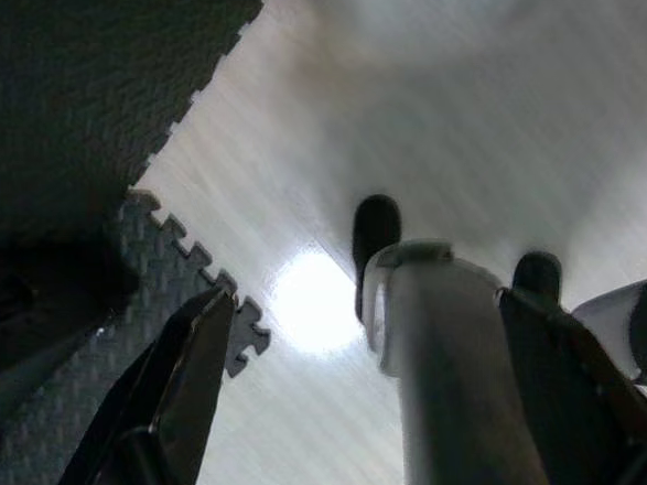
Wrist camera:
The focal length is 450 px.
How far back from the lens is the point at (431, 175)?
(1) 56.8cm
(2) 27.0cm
1
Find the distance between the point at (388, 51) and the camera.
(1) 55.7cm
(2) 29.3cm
1
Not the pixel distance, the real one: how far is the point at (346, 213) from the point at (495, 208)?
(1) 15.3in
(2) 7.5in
2
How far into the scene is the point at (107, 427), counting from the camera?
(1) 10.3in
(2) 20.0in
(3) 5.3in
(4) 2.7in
4
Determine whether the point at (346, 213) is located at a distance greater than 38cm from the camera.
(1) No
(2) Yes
2
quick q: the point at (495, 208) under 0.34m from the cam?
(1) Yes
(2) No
2
